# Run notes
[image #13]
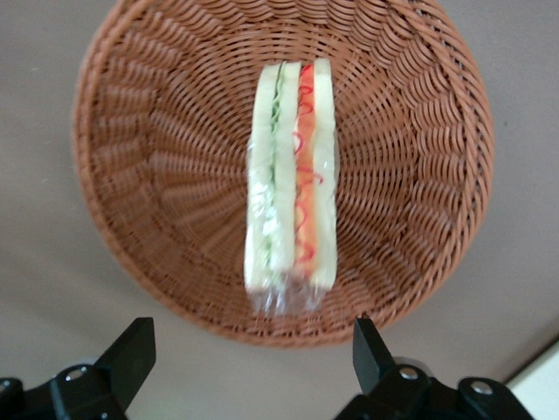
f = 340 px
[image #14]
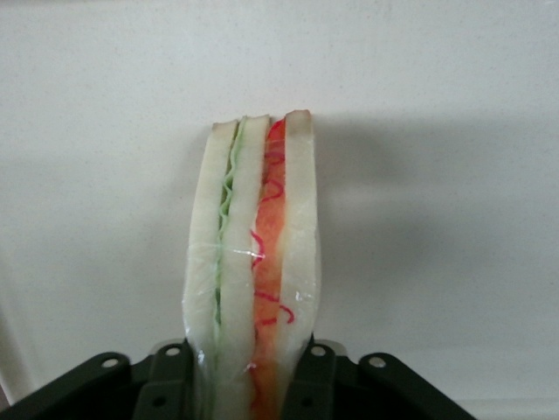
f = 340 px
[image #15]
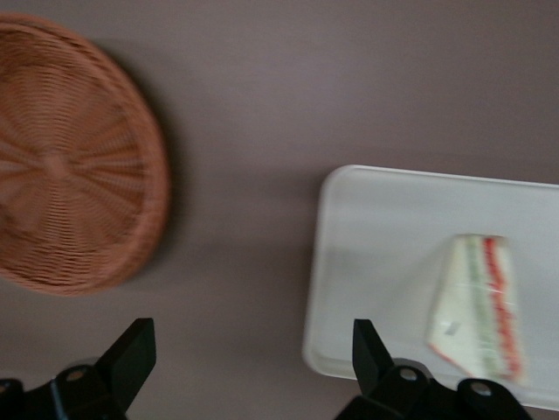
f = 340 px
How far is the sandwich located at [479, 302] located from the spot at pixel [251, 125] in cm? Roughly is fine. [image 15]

30 cm

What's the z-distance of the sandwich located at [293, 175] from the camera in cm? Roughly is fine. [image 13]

19 cm

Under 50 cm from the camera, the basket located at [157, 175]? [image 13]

yes

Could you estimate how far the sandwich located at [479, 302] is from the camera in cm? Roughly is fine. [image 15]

34 cm

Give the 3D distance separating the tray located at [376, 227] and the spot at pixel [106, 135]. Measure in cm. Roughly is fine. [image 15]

32 cm

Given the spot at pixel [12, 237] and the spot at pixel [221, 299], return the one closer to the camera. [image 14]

the spot at pixel [221, 299]

